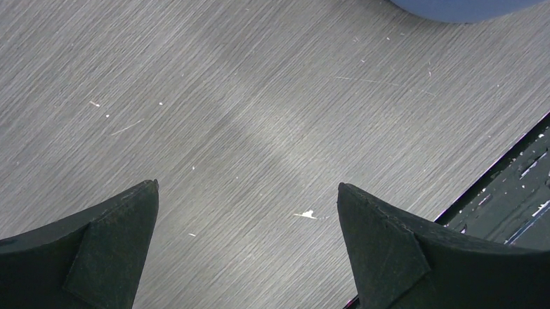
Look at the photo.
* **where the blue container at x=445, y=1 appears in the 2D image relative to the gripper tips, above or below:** above
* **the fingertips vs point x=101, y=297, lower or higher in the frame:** higher
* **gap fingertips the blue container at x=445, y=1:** 0.228 metres
